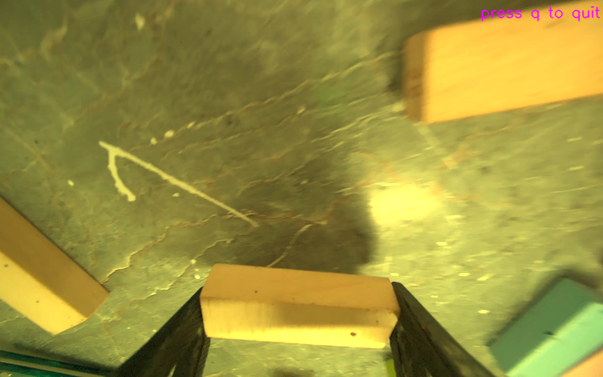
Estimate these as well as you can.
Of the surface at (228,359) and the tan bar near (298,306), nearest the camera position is the tan bar near (298,306).
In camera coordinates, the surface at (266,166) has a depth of 3.5 in.
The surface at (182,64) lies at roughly 2.9 in from the camera.
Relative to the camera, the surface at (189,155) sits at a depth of 3.4 in.
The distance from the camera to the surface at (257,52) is 2.9 in.
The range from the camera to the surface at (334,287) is 3.2 in.
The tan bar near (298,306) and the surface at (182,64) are 3.5 in apart.
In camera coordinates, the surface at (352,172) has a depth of 3.5 in.
